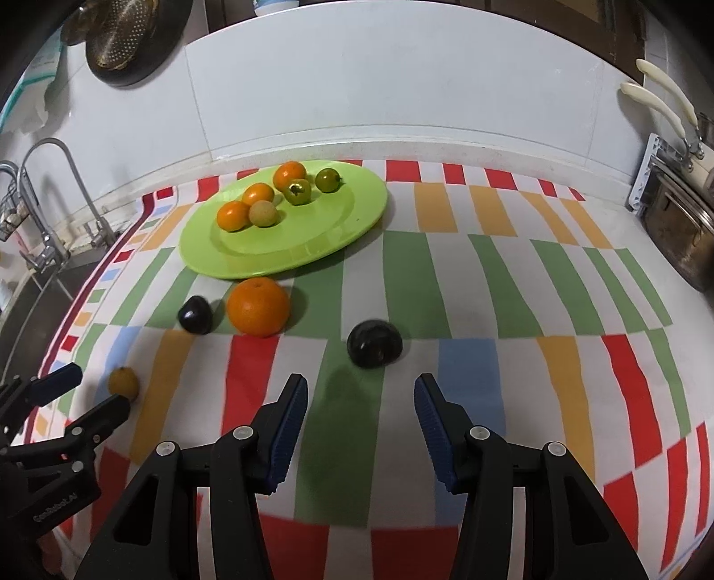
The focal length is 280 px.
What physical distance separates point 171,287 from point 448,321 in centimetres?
24.2

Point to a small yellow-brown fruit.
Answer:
(122, 379)

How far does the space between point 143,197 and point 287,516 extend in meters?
0.514

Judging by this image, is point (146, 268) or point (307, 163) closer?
point (146, 268)

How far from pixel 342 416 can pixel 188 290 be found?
17.6 centimetres

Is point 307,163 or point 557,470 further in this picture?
point 307,163

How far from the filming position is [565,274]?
19.7 cm

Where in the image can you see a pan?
[125, 40]

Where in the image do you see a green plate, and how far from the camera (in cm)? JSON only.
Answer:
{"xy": [312, 241], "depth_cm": 22.0}

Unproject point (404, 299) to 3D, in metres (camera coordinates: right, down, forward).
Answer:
(0.030, -0.005, 0.189)

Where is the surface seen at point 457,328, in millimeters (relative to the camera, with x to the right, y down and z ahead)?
(62, 14, 170)

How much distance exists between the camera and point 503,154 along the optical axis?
0.296m

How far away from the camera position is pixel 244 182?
307 mm

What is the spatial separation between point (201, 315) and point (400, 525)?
6.99 inches

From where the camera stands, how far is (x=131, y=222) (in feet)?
1.120

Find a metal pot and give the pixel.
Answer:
(682, 232)

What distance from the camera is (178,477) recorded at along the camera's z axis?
0.053 meters

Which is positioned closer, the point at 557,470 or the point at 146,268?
the point at 557,470

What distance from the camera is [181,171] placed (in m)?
0.330

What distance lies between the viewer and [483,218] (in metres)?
0.252

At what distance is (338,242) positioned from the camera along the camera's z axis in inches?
8.07
